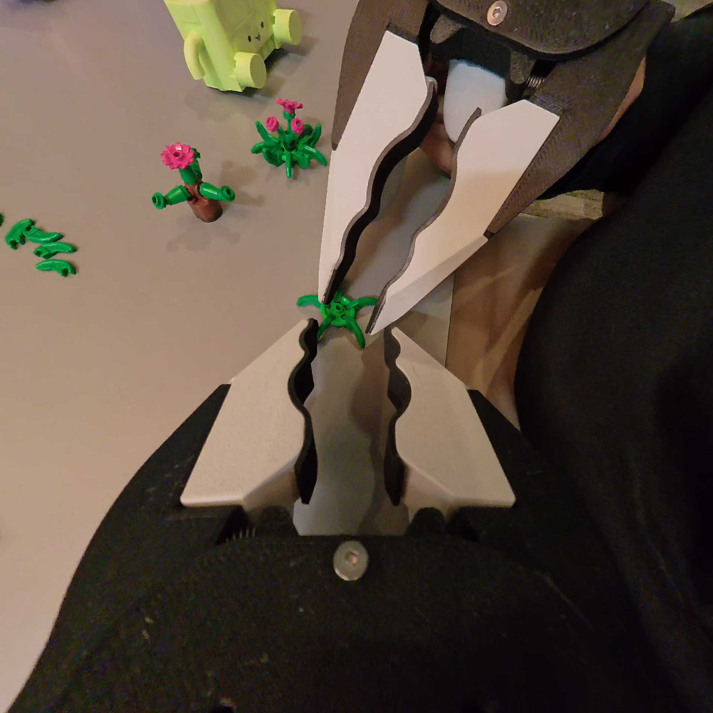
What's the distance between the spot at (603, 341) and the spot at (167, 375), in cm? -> 21.2 cm
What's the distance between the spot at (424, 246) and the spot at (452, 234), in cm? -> 1.1 cm
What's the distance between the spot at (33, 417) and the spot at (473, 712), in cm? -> 19.8 cm
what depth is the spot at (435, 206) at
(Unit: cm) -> 18.9 cm
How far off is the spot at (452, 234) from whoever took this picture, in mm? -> 116 mm
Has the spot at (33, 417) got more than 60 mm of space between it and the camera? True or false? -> True
